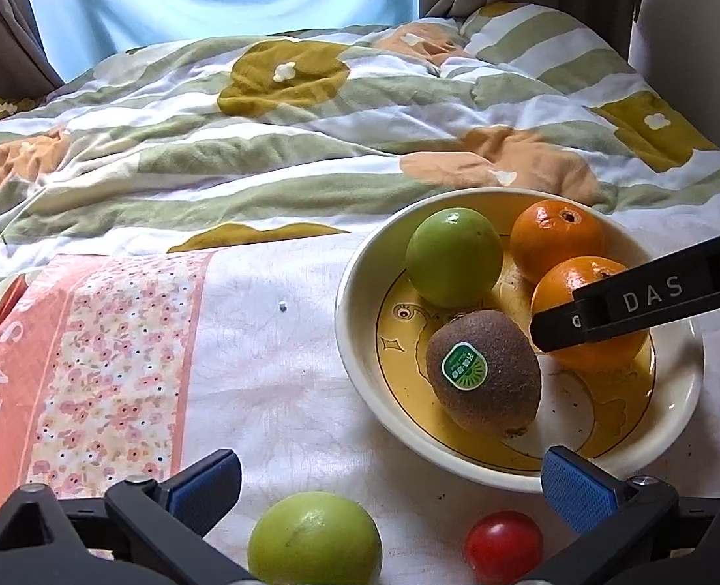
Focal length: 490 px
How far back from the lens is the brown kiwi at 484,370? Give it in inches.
around 8.0 in
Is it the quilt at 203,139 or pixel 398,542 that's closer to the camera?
pixel 398,542
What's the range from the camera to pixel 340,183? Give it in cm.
around 64.9 cm
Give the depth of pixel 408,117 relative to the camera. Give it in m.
around 0.742 m
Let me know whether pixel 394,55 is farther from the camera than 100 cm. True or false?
false
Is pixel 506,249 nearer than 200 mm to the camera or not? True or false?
false
